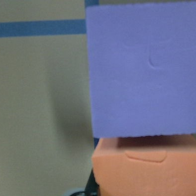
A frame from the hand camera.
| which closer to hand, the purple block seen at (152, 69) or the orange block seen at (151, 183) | The orange block |
